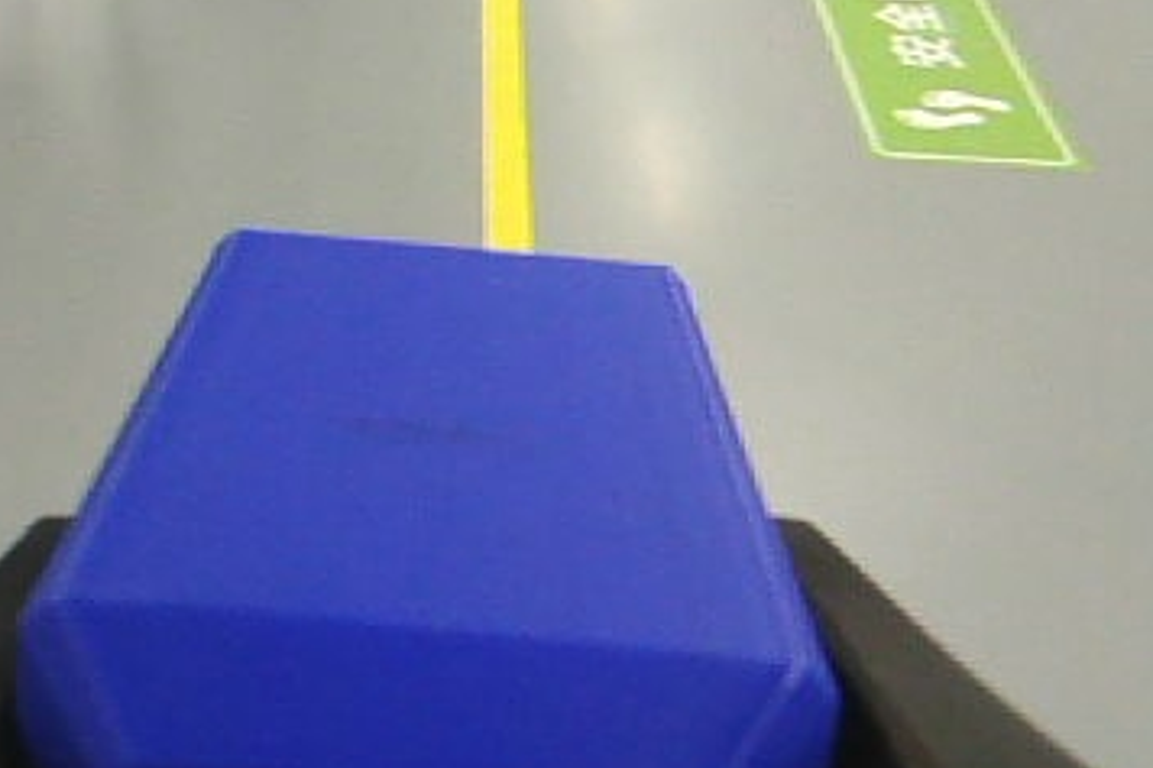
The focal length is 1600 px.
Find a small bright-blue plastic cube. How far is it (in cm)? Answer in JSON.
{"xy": [425, 669], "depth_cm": 9.0}
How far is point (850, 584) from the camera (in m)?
0.11
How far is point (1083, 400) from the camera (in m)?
1.72
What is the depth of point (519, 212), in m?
1.96
